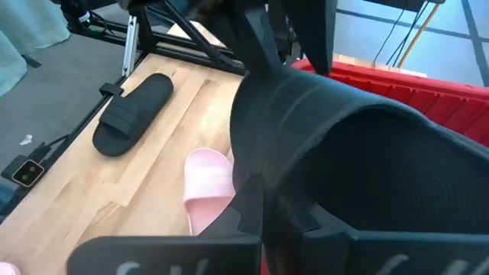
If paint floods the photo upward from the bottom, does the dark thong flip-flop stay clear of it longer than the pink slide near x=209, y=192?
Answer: yes
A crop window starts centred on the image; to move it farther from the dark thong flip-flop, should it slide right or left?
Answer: right
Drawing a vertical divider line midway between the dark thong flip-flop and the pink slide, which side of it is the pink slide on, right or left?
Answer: right
